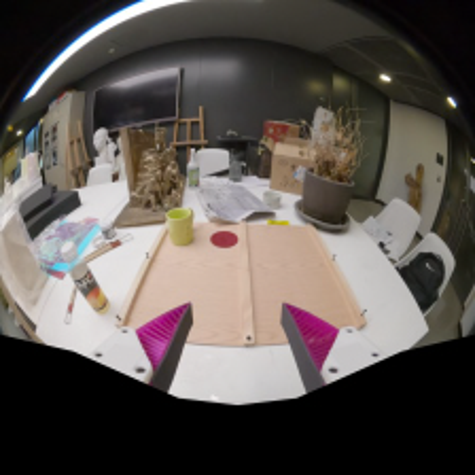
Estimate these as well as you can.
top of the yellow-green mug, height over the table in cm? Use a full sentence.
Measured up from the table, the highest point of the yellow-green mug is at 9.6 cm.
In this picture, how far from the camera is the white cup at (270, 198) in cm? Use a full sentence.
In camera coordinates, the white cup at (270, 198) has a depth of 80.1 cm.
